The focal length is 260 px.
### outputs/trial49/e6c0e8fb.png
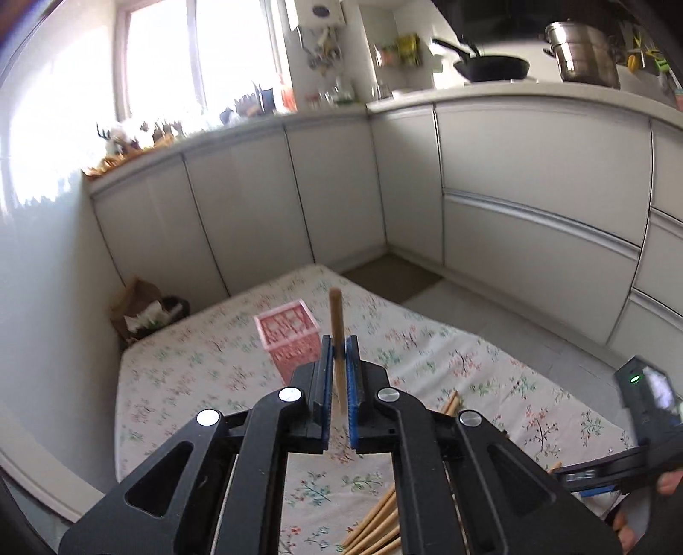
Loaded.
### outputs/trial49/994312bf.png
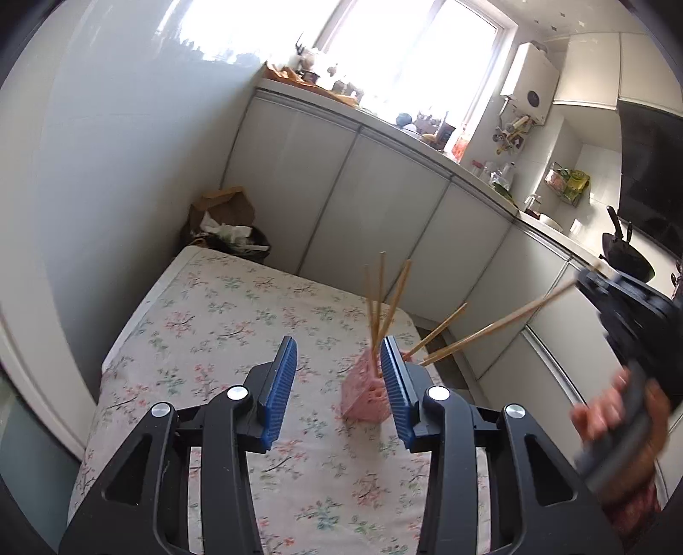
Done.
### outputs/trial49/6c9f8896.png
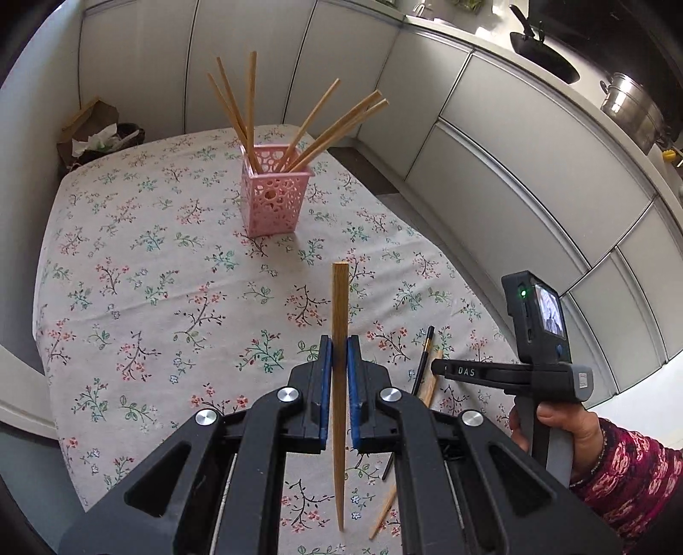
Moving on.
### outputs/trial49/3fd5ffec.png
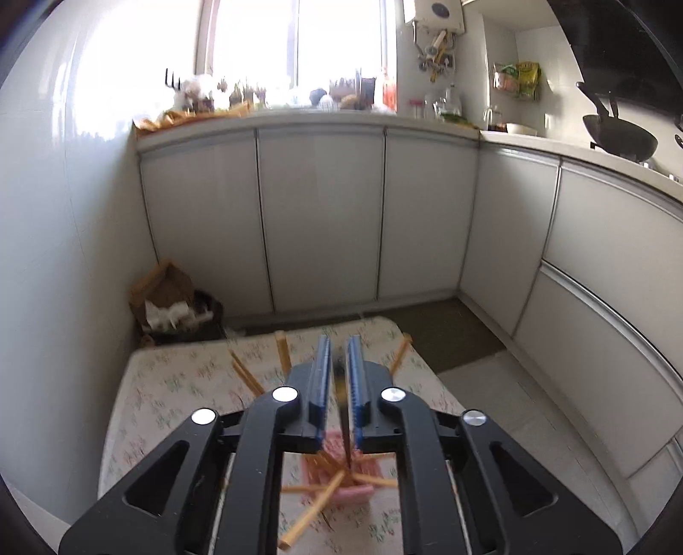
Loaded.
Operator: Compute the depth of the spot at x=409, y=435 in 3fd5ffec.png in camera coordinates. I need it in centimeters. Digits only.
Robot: 5.8
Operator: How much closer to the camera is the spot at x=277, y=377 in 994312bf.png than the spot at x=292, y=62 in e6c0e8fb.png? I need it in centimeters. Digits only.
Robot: 110.5
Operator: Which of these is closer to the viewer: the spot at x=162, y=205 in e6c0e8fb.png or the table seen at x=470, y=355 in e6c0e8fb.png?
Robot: table seen at x=470, y=355 in e6c0e8fb.png
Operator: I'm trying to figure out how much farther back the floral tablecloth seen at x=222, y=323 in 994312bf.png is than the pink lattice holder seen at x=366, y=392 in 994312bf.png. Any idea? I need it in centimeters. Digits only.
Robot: 7.8
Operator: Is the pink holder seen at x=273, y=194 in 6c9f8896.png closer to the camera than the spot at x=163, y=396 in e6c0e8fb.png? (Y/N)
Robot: Y.
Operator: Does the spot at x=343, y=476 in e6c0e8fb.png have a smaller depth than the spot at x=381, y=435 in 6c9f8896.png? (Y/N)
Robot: N.
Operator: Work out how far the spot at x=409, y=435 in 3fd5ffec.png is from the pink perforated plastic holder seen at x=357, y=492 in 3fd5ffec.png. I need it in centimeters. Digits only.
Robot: 20.4
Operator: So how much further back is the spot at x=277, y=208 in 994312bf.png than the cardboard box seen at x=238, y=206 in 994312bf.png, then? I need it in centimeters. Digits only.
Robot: 16.4
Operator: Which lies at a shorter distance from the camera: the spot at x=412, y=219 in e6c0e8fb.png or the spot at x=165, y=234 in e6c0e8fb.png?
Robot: spot at x=165, y=234 in e6c0e8fb.png
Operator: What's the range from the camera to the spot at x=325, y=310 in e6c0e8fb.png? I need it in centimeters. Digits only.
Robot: 52.7
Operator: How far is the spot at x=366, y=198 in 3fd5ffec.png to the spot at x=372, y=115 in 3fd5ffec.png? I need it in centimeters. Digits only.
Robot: 27.8
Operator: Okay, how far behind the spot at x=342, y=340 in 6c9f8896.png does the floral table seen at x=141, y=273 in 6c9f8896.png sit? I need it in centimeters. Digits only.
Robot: 14.1
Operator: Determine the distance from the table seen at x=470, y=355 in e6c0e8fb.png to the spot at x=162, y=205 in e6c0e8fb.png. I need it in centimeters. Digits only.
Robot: 99.9
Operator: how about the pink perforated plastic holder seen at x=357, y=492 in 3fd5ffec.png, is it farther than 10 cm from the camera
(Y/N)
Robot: Y.
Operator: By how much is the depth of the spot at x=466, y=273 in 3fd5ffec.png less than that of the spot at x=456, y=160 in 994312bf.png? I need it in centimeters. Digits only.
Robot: 26.6
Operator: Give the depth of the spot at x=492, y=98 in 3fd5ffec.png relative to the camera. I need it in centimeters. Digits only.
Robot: 92.5
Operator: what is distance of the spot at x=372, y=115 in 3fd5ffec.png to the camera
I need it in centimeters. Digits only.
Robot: 69.8
